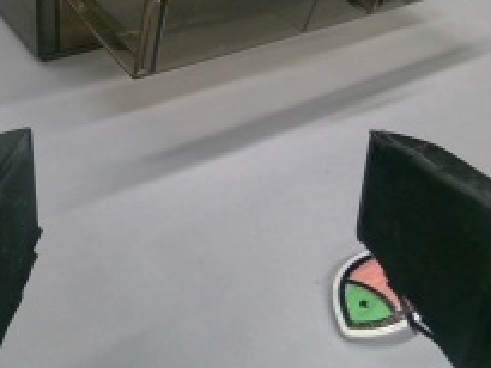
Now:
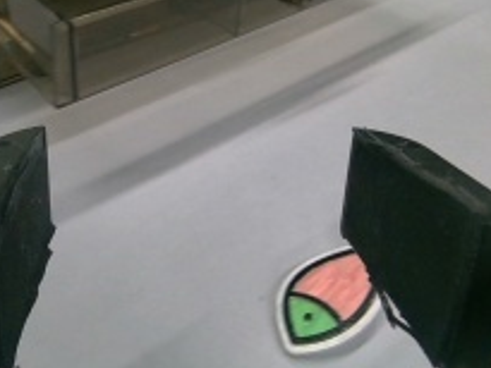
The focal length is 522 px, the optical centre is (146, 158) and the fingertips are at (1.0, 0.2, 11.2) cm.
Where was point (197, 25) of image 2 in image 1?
[267, 17]
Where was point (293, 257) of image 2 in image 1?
[350, 247]
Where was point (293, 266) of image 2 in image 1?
[349, 255]
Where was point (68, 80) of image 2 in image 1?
[150, 51]
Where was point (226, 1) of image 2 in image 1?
out of view
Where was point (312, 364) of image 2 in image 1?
[367, 348]
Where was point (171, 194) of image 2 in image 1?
[227, 177]
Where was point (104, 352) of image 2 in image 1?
[163, 316]
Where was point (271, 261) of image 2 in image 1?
[328, 249]
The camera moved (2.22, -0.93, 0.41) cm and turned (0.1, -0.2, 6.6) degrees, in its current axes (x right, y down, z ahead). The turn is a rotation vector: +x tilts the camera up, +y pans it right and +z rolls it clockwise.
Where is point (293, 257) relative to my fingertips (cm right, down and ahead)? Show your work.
Match in image 1: (350, 247)
Lens distortion: small
With the camera's turn undone = (350, 247) rotated by (-0.1, 0.2, -6.6) degrees = (361, 224)
Shift in x = 361 - 293 = 68 px
Pixels from centre = 361 - 146 = 215 px
Depth = (focal length * move right - pixels from centre * move ahead) / shift = (522 * 2.22 - 215 * 0.41) / 68 = (1158.84 - 88.15) / 68 = 1070.69 / 68 = 15.7 cm
Right of the camera = (x - centre x) * depth / focal length = (293 - 146) * 15.7 / 522 = 4.4 cm
Down from the camera = (y - centre y) * depth / focal length = (257 - 158) * 15.7 / 522 = 3.0 cm
From the fingertips = (right, down, depth) - fingertips = (4.4, 3.0, 15.7) - (1.0, 0.2, 11.2) = (3.4, 2.8, 4.5) cm
Is that point where the fingertips would close? no
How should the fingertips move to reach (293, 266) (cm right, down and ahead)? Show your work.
Match in image 1: (349, 255)
Lens distortion: small
With the camera's turn undone = (349, 255) rotated by (-0.1, 0.2, -6.6) degrees = (361, 232)
Shift in x = 361 - 293 = 68 px
Pixels from centre = 361 - 146 = 215 px
Depth = (focal length * move right - pixels from centre * move ahead) / shift = (522 * 2.22 - 215 * 0.41) / 68 = (1158.84 - 88.15) / 68 = 1070.69 / 68 = 15.7 cm
Right of the camera = (x - centre x) * depth / focal length = (293 - 146) * 15.7 / 522 = 4.4 cm
Down from the camera = (y - centre y) * depth / focal length = (266 - 158) * 15.7 / 522 = 3.2 cm
From the fingertips = (right, down, depth) - fingertips = (4.4, 3.2, 15.7) - (1.0, 0.2, 11.2) = (3.4, 3.0, 4.5) cm
Is that point where the fingertips would close? no
